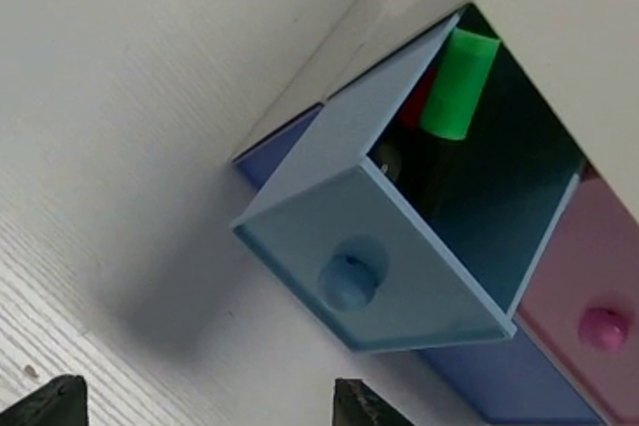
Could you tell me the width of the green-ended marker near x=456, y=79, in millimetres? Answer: 15 mm.
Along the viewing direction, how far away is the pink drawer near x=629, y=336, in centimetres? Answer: 29.1 cm.
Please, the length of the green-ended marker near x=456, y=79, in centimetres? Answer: 3.2 cm.
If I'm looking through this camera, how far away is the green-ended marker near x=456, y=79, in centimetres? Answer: 21.6 cm.
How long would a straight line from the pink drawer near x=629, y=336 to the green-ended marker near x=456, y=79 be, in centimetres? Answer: 15.0 cm.
